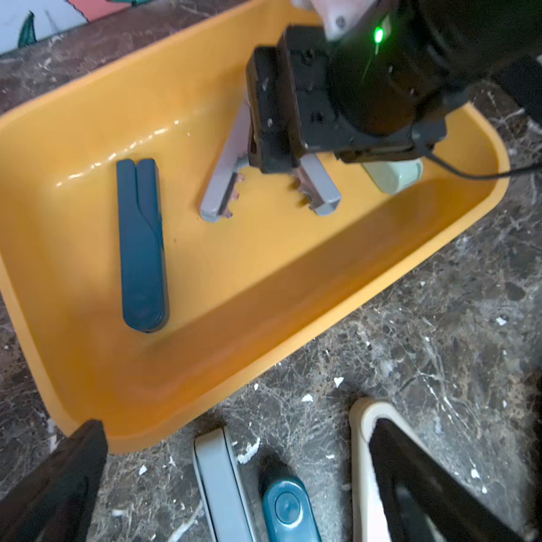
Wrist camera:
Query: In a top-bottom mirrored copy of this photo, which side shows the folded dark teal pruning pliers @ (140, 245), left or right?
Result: left
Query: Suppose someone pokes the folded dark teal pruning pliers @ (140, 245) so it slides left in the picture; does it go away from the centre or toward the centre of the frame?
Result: away from the centre
